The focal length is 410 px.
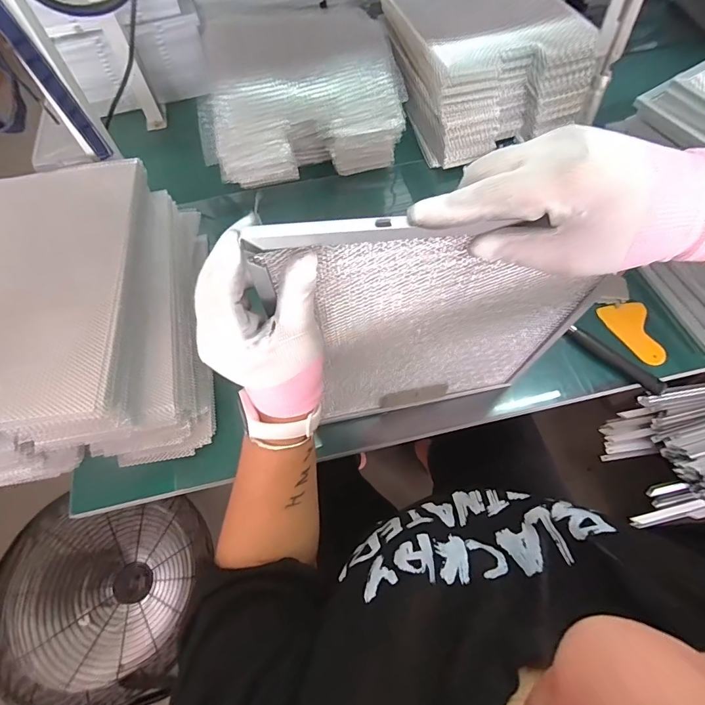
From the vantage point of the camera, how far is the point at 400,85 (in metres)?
0.603

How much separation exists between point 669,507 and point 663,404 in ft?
0.556

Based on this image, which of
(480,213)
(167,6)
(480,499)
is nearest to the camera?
(480,213)

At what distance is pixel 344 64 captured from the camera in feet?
2.084

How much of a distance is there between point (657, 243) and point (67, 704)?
45.34 inches

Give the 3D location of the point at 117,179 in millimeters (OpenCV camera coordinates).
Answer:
(-301, -221, 523)

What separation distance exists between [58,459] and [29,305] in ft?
0.630

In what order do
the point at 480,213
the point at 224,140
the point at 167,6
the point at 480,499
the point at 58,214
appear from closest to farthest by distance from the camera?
the point at 480,213 < the point at 480,499 < the point at 58,214 < the point at 224,140 < the point at 167,6

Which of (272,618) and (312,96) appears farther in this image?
(312,96)

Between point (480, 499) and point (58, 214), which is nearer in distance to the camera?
point (480, 499)

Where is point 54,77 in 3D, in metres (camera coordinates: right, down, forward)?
(-0.330, -0.304, 0.452)

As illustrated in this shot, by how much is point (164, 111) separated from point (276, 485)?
857mm

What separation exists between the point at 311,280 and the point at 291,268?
17 millimetres

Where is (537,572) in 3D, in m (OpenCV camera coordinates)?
(0.128, 0.152, 0.283)

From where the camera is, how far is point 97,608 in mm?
827

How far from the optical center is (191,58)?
79.7 cm

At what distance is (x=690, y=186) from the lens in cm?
21.0

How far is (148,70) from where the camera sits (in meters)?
0.787

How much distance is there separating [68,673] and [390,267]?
982 millimetres

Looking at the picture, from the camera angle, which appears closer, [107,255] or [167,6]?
[107,255]

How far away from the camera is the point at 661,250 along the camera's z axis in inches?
8.91

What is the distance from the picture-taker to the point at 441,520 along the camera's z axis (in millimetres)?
342

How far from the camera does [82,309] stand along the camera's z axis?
513 millimetres
